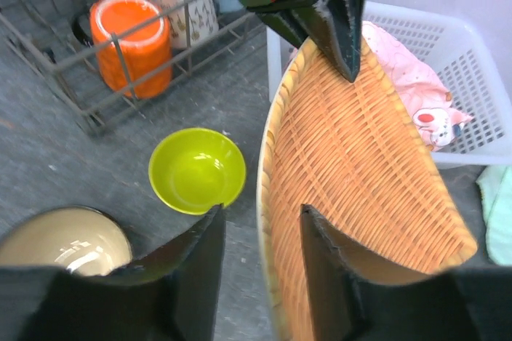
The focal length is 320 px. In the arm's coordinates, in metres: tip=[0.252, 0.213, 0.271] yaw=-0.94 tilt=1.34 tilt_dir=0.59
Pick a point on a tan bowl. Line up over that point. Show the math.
Tan bowl: pixel (69, 238)
Going straight down, the gripper lands at: (226, 280)
Gap right in the picture ≈ -0.173 m
Gap up in the picture ≈ 0.034 m
Picture right, in the arm's axes = (cos(yaw), sin(yaw)) = (cos(-0.94), sin(-0.94)) = (0.590, -0.808)
Picture up, in the arm's axes = (-sin(yaw), cos(yaw)) = (0.808, 0.590)
Move = gap right * picture right + gap up * picture up = -0.173 * (0.590, -0.808) + 0.034 * (0.808, 0.590) = (-0.075, 0.160) m
Goal = tip + move = (0.252, 0.213) + (-0.075, 0.160) = (0.177, 0.373) m
Distance to move = sqrt((-0.075)^2 + 0.160^2) = 0.177 m
Lined up before moving (within 0.02 m)? 0.177 >= 0.02, so no
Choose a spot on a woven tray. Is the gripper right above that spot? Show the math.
Woven tray: pixel (345, 161)
Going straight down, the gripper lands at: (226, 280)
Gap right in the picture ≈ 0.073 m
Gap up in the picture ≈ 0.062 m
Picture right, in the arm's axes = (cos(yaw), sin(yaw)) = (cos(-0.94), sin(-0.94)) = (0.590, -0.808)
Picture up, in the arm's axes = (-sin(yaw), cos(yaw)) = (0.808, 0.590)
Move = gap right * picture right + gap up * picture up = 0.073 * (0.590, -0.808) + 0.062 * (0.808, 0.590) = (0.093, -0.022) m
Goal = tip + move = (0.252, 0.213) + (0.093, -0.022) = (0.345, 0.191) m
Distance to move = sqrt(0.093^2 + (-0.022)^2) = 0.096 m
Lined up (within 0.02 m)? 0.096 >= 0.02, so no
